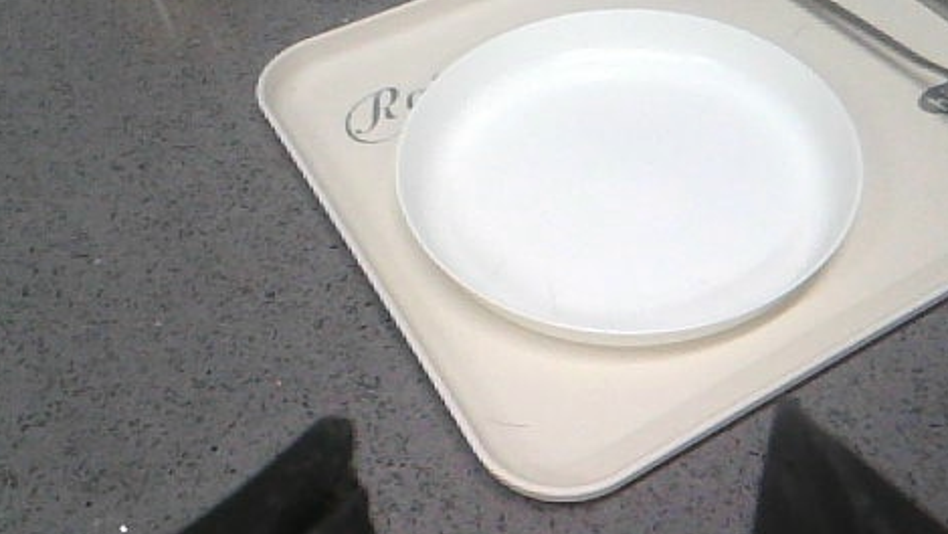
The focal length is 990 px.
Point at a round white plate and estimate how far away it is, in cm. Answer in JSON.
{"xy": [633, 176], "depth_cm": 40.4}
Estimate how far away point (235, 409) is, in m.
0.342
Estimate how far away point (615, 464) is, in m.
0.320
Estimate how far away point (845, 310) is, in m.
0.359
